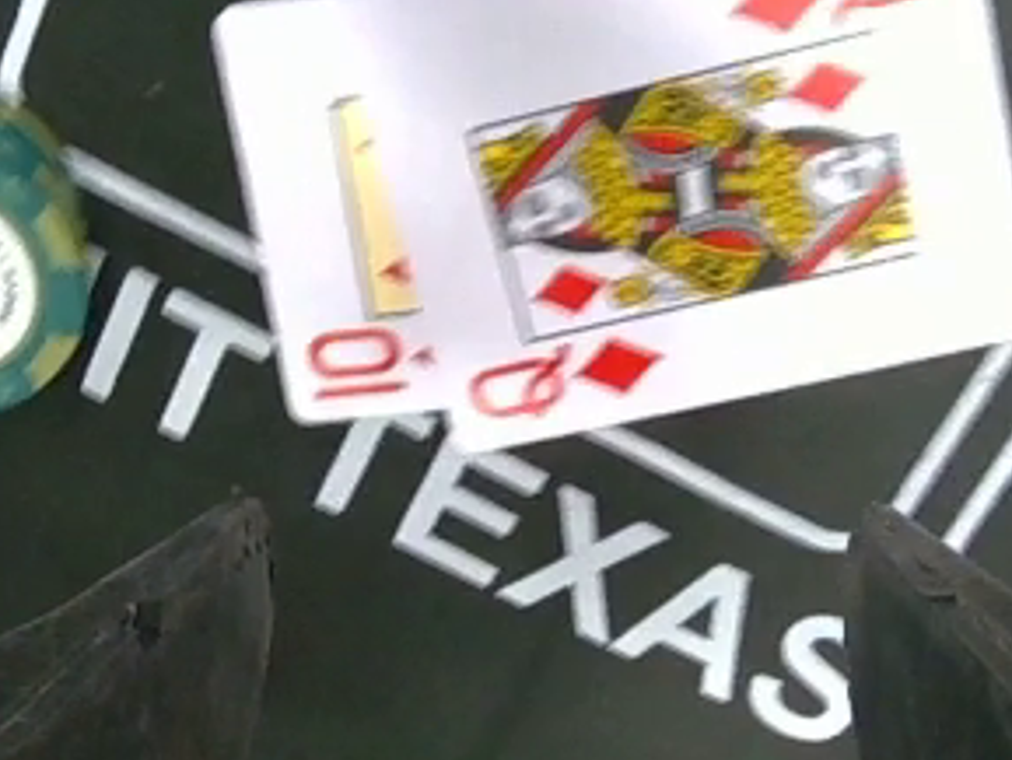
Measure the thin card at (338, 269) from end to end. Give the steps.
Real size ≈ 6.3 cm
Opposite edges: (283, 0), (369, 415)
Size in the image = √((369 − 283)² + (415 − 0)²) = 424 px
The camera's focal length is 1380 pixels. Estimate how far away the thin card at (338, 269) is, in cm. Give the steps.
Distance from the camera = focal length × real size / size in the image = 1380 × 6.3 / 424 = 20.5 cm
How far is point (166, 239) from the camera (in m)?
0.20
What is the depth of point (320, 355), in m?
0.21
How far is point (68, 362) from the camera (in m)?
0.21
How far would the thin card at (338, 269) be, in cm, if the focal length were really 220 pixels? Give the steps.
Distance from the camera = focal length × real size / size in the image = 220 × 6.3 / 424 = 3.3 cm
